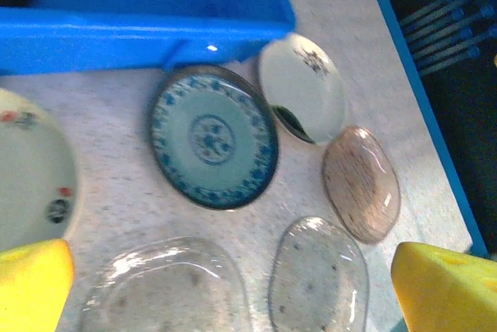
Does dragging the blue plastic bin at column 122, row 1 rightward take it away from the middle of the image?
no
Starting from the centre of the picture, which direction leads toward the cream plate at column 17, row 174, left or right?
left
